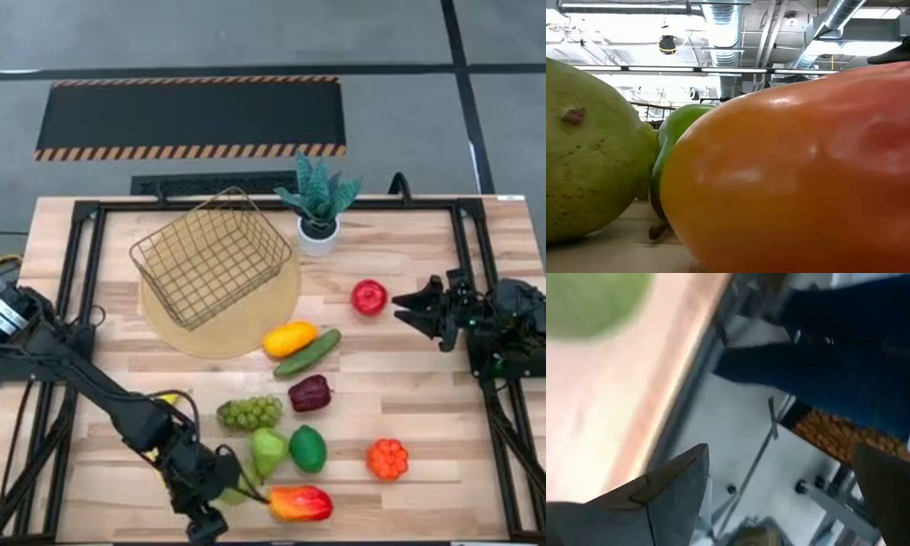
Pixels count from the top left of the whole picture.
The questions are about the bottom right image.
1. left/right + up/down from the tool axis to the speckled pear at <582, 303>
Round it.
Go 10 centimetres to the left and 7 centimetres up.
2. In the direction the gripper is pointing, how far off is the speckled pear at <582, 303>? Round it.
Roughly 4 centimetres.
